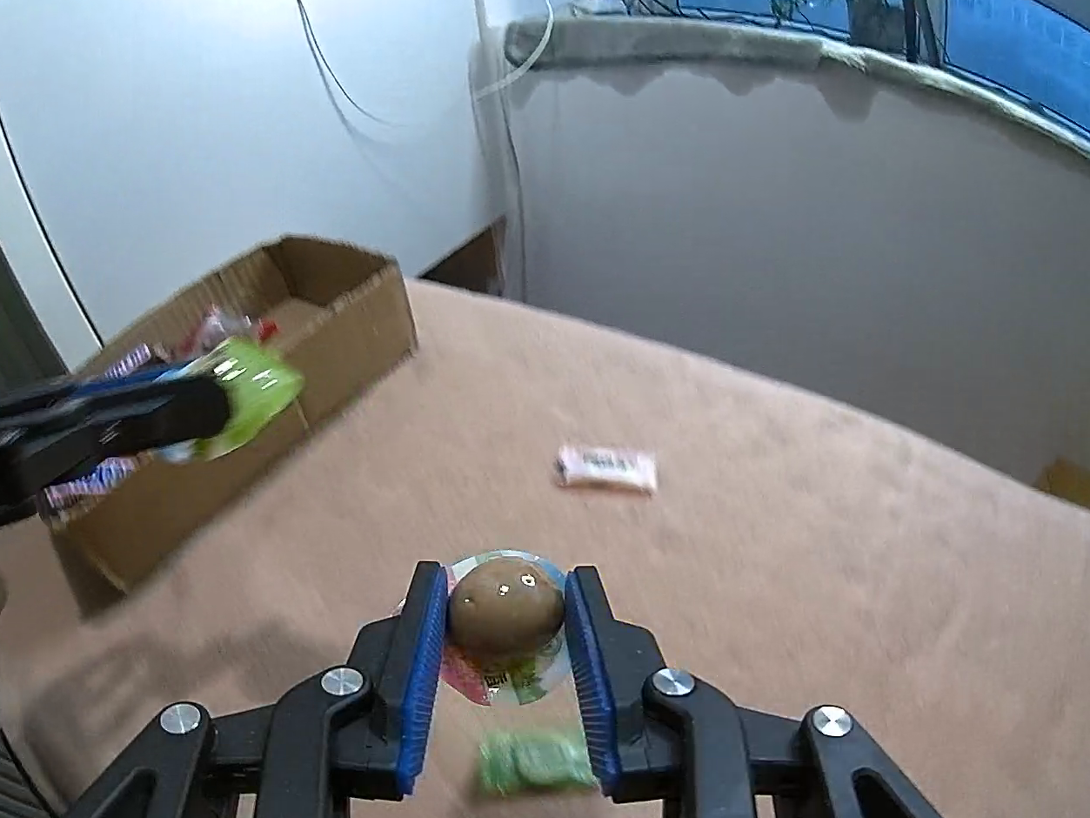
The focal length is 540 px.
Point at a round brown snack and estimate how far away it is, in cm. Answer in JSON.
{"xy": [506, 607], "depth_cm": 11.4}
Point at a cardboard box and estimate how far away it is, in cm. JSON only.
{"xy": [347, 328], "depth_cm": 29.8}
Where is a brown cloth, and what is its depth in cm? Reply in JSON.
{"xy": [811, 553], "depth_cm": 21.5}
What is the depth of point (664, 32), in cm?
48.7
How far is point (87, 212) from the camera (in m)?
0.318
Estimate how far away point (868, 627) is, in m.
0.184
